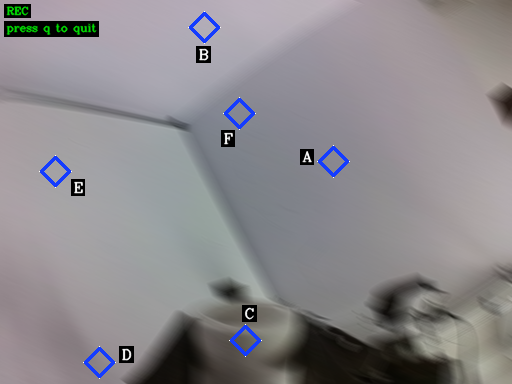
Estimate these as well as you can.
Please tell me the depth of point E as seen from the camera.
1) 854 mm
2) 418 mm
2)
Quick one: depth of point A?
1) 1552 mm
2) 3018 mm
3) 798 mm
3)
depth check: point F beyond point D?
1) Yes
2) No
1)
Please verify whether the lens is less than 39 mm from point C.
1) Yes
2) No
2)
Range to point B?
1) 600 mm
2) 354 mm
1)
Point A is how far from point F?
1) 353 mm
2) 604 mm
1)
